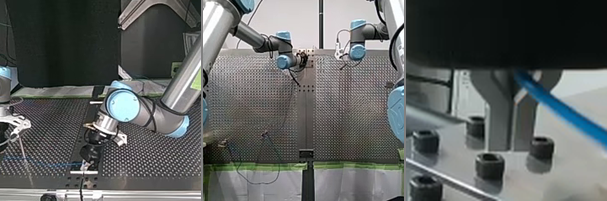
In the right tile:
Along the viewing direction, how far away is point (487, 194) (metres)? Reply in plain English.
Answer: Measured from the camera, point (487, 194) is 0.168 metres away.
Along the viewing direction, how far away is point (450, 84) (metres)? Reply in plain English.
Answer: Measured from the camera, point (450, 84) is 2.057 metres away.
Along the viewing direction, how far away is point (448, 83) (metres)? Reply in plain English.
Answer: Measured from the camera, point (448, 83) is 2.060 metres away.
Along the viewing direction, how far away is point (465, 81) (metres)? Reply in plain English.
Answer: Measured from the camera, point (465, 81) is 1.748 metres away.
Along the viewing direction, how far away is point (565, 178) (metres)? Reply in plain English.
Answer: Measured from the camera, point (565, 178) is 0.188 metres away.
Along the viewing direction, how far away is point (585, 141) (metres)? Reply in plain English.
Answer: Measured from the camera, point (585, 141) is 0.229 metres away.
